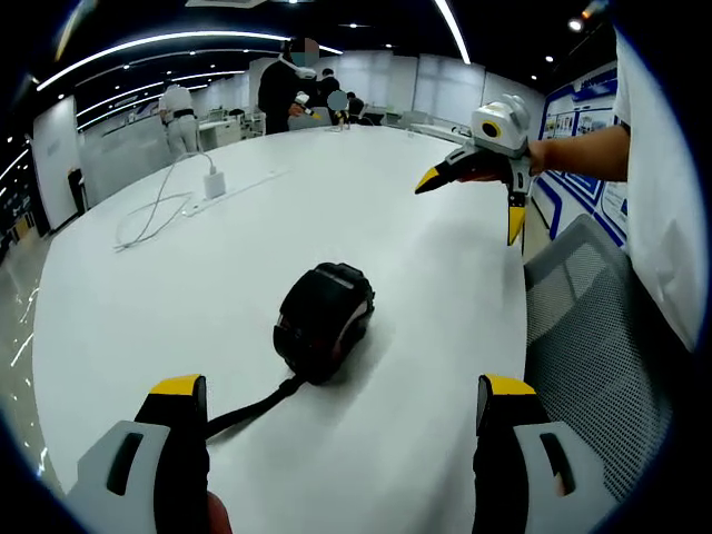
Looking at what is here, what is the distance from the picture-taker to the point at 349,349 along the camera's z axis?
192 millimetres

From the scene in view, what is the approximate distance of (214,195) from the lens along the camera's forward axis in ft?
1.396

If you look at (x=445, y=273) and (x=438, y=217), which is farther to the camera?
(x=438, y=217)

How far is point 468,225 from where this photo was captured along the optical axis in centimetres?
42.2

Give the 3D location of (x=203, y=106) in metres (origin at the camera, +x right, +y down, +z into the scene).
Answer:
(-3.753, -4.241, 4.054)

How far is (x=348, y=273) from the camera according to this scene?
6.53 inches

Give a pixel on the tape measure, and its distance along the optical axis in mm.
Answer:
(324,318), 141 mm

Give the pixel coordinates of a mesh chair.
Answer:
(606, 335)

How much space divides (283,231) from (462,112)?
17.867ft

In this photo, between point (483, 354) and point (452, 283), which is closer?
point (483, 354)

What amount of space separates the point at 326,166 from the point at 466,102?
5.151 meters

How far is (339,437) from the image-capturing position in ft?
0.480

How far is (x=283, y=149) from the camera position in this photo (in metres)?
0.774

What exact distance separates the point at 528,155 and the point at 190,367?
0.477m

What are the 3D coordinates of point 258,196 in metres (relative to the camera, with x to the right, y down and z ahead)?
(-0.185, -0.153, 0.441)

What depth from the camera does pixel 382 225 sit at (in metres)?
0.381

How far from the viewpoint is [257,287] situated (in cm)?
25.7

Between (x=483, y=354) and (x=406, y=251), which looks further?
(x=406, y=251)

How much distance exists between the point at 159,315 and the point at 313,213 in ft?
0.954
